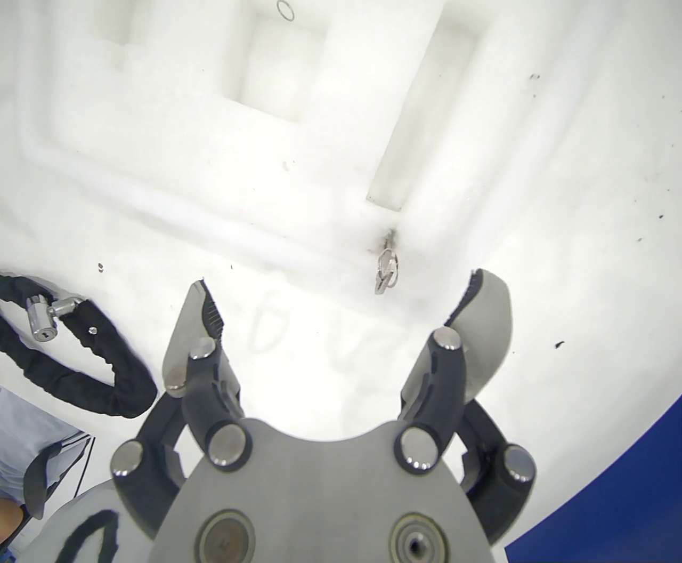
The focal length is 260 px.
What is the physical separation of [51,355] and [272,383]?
288 mm

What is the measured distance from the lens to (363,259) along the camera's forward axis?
15.6cm

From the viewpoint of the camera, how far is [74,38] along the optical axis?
0.439ft

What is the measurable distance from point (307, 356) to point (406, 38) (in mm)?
233

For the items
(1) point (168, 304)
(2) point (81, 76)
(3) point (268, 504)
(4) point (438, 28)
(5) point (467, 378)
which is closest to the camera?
(3) point (268, 504)

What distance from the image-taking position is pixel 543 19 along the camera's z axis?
0.345ft

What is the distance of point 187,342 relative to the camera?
9.3 cm

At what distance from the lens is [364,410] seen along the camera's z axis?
0.815 ft

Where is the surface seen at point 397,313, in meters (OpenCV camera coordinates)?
(0.052, 0.036, 0.207)

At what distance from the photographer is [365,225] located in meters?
0.152

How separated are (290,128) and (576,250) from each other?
208 millimetres

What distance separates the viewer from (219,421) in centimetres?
6.4

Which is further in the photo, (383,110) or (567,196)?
(567,196)

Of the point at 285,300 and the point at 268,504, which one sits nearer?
the point at 268,504

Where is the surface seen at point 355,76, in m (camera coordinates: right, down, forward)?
(0.012, -0.099, 0.128)

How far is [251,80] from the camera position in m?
0.135

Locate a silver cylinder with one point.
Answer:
(43, 319)

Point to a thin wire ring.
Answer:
[285, 8]

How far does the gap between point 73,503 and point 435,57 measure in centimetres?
73.1

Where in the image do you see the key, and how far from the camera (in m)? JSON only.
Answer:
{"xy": [386, 268], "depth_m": 0.153}
